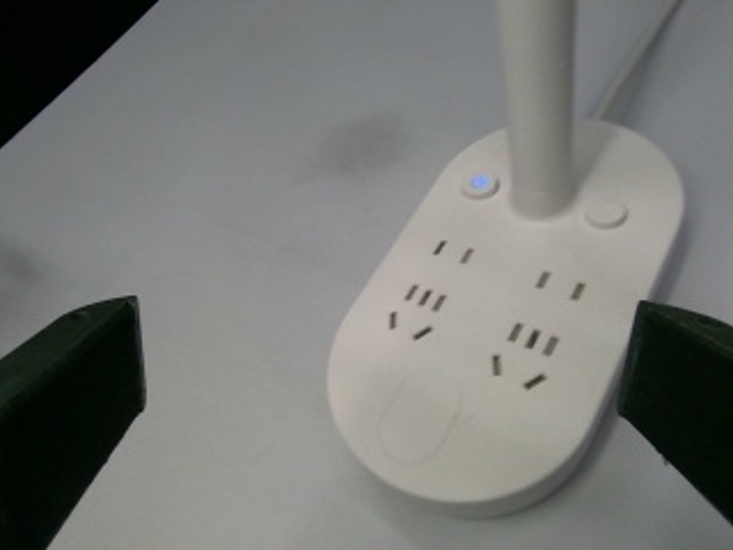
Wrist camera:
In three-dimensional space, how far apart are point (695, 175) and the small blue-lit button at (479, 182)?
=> That's roughly 97 mm.
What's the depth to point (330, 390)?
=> 193 mm or so.
